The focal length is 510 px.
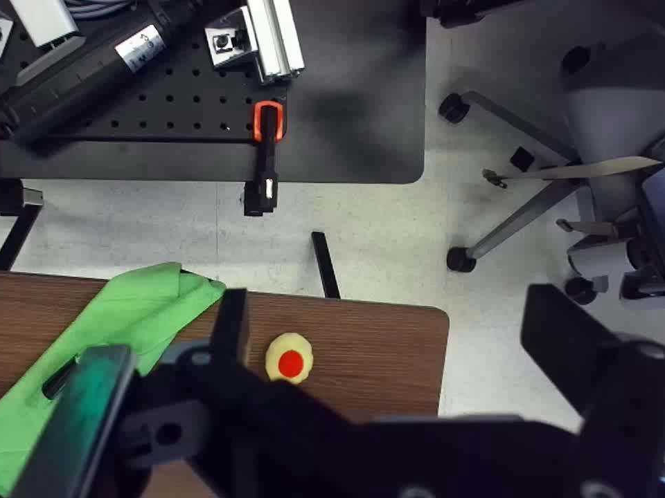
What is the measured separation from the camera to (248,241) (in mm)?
1268

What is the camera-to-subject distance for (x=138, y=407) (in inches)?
3.97

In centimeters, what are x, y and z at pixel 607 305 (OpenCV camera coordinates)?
(79.5, 16.4, 152.2)

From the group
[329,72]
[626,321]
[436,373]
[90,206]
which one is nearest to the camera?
[329,72]

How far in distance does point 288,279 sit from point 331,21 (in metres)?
0.85

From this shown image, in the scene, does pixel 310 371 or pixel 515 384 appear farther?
pixel 515 384

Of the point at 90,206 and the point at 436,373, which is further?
the point at 90,206

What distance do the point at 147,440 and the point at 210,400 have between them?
0.02 metres

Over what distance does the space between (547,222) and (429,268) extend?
36.6cm

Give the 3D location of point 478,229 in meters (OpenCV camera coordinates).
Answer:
(0.395, -0.054, 1.410)

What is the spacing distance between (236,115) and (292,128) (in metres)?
0.06

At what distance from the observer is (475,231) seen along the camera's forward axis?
55.47 inches

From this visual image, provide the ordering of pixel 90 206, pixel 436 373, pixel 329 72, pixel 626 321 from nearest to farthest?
pixel 329 72
pixel 436 373
pixel 90 206
pixel 626 321

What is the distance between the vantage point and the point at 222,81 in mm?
483

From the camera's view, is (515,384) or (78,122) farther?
(515,384)

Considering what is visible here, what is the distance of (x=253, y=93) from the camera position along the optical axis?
491 millimetres

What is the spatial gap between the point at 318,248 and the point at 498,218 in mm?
522

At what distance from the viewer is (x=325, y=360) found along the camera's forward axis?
55.9 cm

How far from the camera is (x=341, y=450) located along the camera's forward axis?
82mm

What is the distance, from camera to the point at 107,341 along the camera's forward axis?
489 millimetres

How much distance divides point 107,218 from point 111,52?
2.781 ft

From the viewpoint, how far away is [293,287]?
4.284 ft

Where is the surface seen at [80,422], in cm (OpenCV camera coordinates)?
(-4.6, 3.2, 9.1)
